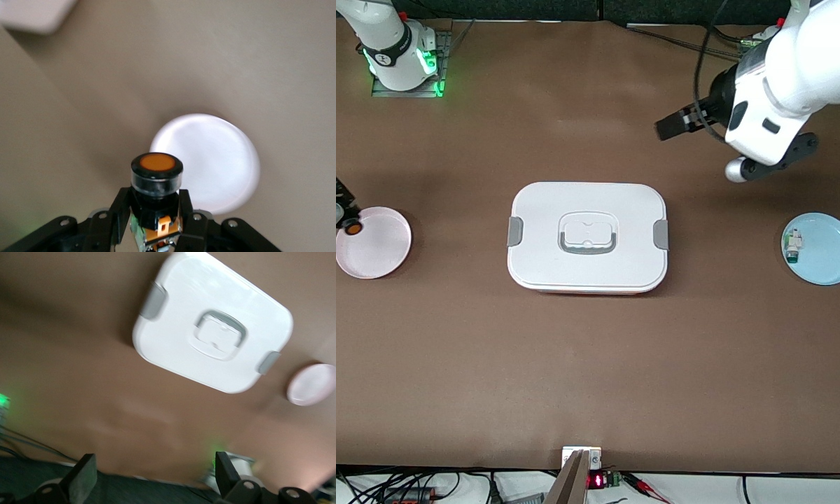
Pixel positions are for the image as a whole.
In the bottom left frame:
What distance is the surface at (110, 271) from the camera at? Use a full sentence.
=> Relative to the camera, the surface at (110, 271) sits at a depth of 48.4cm.
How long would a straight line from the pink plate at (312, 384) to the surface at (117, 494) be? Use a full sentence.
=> As the crow flies, the pink plate at (312, 384) to the surface at (117, 494) is 89.2cm.
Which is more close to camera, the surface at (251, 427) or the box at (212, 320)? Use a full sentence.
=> The surface at (251, 427) and the box at (212, 320) differ in depth, and the closer of them is the box at (212, 320).
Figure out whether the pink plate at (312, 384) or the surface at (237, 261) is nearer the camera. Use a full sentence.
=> Of the surface at (237, 261) and the pink plate at (312, 384), the lower depth value goes to the surface at (237, 261).
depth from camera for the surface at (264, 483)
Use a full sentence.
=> In camera coordinates, the surface at (264, 483) has a depth of 112.1cm.
